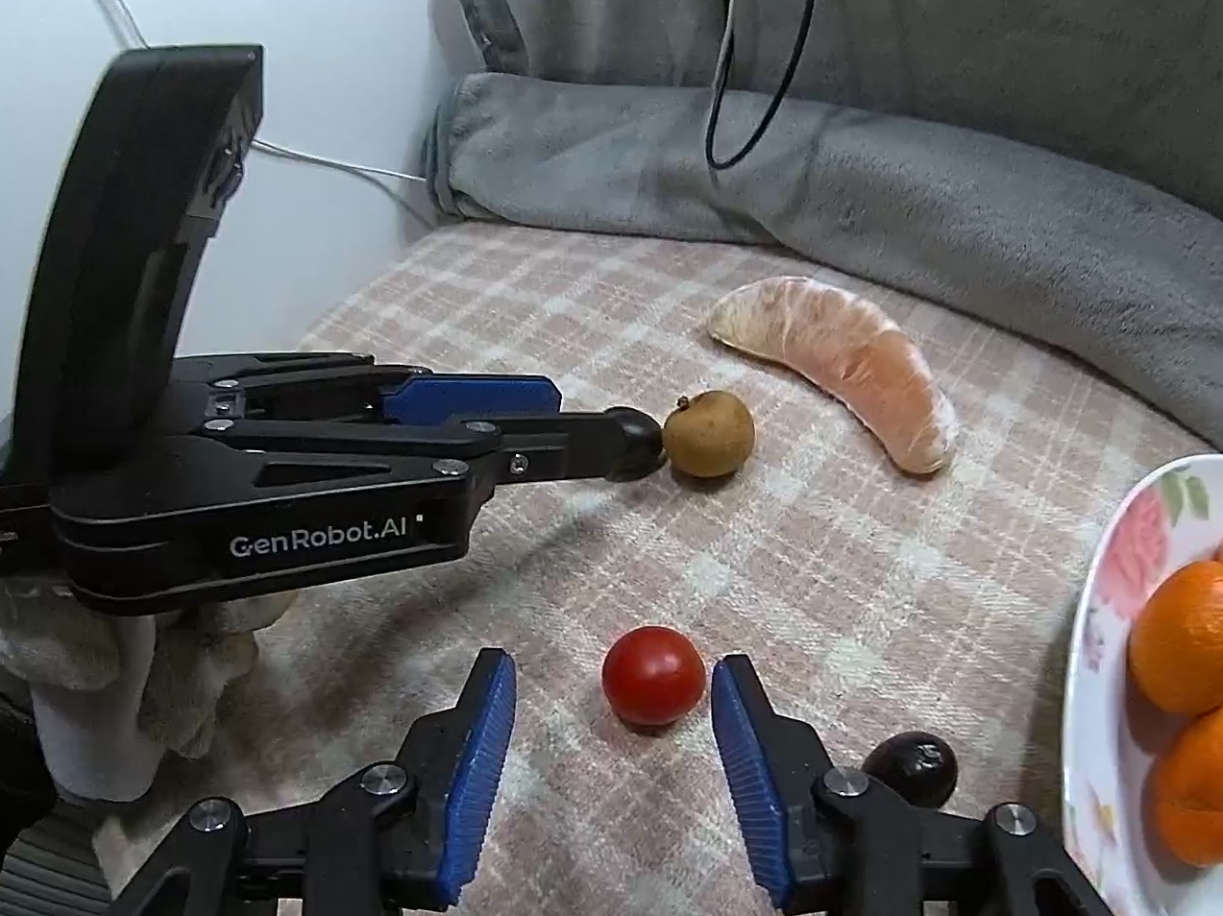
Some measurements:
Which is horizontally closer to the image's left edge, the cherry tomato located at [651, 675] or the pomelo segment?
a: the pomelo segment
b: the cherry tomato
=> b
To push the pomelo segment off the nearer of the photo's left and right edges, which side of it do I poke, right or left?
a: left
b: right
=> a
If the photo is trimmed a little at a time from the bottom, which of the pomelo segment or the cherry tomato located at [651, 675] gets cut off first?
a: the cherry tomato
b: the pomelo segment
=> a
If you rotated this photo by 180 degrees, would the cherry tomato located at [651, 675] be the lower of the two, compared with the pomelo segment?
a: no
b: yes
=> a
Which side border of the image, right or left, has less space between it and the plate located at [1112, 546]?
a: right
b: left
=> a
